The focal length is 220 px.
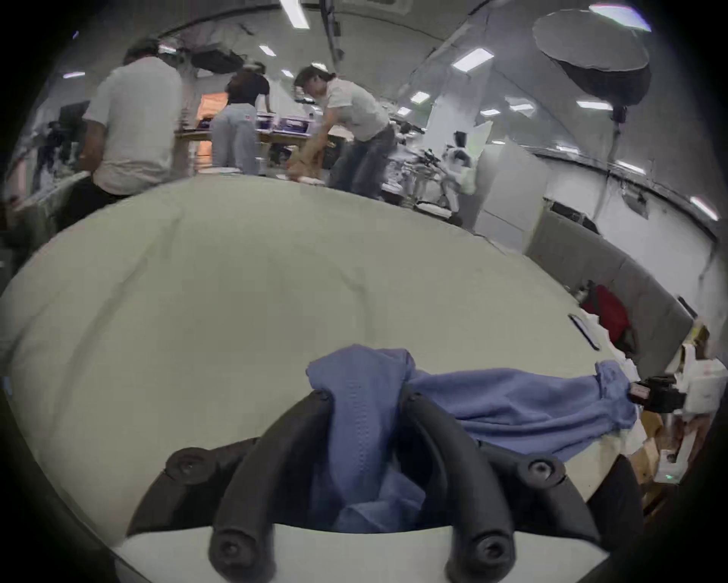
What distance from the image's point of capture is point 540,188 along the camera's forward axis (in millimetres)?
2339

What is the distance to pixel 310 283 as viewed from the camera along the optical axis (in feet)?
0.871

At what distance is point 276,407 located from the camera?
0.131m

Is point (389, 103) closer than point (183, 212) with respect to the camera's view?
No

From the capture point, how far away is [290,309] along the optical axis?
0.715ft

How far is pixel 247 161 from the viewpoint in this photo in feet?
3.780

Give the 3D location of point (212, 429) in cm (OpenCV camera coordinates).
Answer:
(-10.1, 9.1, 10.1)

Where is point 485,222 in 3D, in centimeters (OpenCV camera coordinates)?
(183.1, -105.8, 284.2)

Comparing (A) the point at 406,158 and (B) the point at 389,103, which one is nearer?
(A) the point at 406,158

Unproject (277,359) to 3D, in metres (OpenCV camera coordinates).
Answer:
(-0.072, 0.056, 0.165)

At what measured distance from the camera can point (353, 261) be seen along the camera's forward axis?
1.137 ft

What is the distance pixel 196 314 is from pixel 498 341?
37.8 centimetres

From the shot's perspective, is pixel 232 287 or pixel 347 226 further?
pixel 347 226

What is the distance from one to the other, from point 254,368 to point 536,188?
3878 mm

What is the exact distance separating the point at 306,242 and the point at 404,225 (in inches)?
16.18

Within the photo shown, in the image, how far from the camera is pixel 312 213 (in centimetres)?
52.0

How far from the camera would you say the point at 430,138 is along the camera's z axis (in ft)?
14.840

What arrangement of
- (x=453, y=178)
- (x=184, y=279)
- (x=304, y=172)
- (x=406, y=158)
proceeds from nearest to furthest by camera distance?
(x=184, y=279) < (x=304, y=172) < (x=453, y=178) < (x=406, y=158)

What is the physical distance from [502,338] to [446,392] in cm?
21.8

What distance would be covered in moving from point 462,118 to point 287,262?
644.1cm

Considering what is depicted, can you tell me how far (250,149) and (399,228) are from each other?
1.298 metres

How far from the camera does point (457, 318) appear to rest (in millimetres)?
291

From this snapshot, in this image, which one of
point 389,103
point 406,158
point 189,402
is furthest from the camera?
point 389,103
